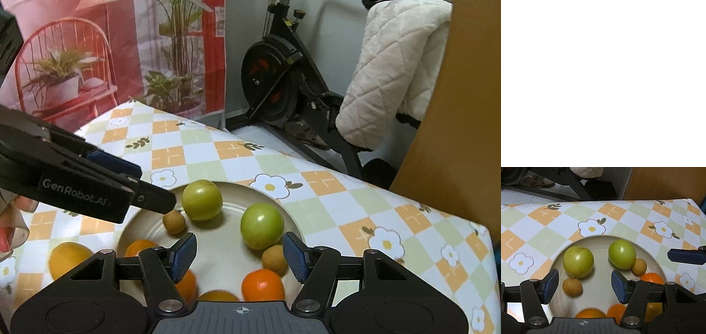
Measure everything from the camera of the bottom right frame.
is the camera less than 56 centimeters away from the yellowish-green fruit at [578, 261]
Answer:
yes
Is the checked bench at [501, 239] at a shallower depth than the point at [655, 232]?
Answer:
yes
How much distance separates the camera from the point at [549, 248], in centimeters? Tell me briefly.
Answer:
The point at [549, 248] is at a depth of 28.2 centimeters.
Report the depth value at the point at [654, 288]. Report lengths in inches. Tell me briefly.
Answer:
The point at [654, 288] appears at a camera distance of 4.1 inches.
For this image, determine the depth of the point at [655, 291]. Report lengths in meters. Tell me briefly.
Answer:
In camera coordinates, the point at [655, 291] has a depth of 0.103 meters.
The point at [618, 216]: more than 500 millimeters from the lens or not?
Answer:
no
